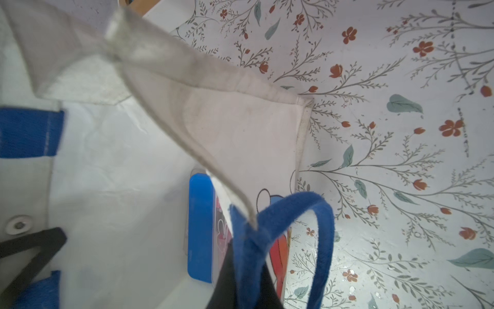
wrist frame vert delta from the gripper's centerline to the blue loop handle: up: 2.1 centimeters
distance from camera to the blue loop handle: 7.6 centimeters
